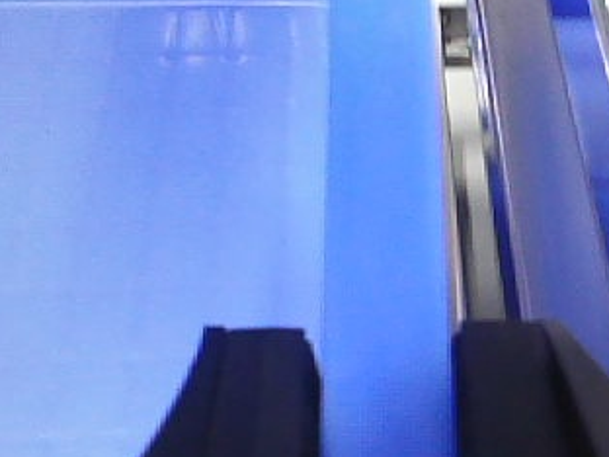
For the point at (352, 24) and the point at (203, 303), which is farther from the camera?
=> point at (203, 303)
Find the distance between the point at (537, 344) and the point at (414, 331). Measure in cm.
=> 1.5
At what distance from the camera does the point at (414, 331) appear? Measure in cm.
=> 10.0
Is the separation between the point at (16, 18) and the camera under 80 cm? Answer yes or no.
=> yes
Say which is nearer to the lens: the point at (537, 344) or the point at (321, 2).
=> point at (537, 344)
